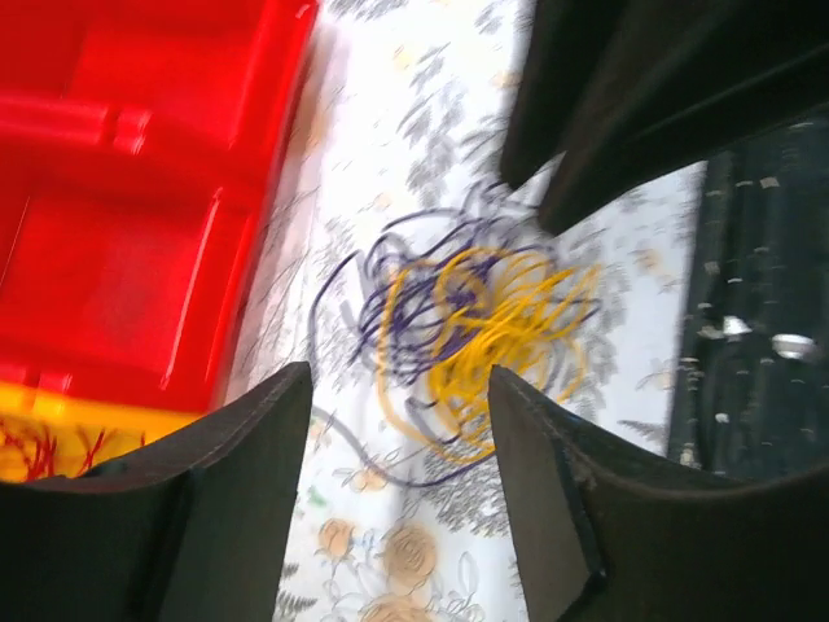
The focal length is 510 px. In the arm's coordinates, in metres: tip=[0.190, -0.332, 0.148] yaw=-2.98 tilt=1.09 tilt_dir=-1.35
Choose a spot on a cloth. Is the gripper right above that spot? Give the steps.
Cloth: at (409, 91)
Spot straight below the gripper: (428, 398)
Offset right in the picture ≈ -0.010 m
Offset up in the picture ≈ 0.178 m
Picture right, in the arm's axes = (cos(yaw), sin(yaw)) = (cos(-2.98), sin(-2.98)) = (-0.987, -0.161)
Picture up, in the arm's axes = (-sin(yaw), cos(yaw)) = (0.161, -0.987)
Move = offset right × picture right + offset up × picture up = -0.010 × (-0.987, -0.161) + 0.178 × (0.161, -0.987) = (0.039, -0.174) m
Target = tip + move = (0.190, -0.332) + (0.039, -0.174) = (0.229, -0.506) m
Length of the move = √(0.039² + (-0.174)²) = 0.178 m
Lined up (within 0.02 m)? 0.178 ≥ 0.02, so no
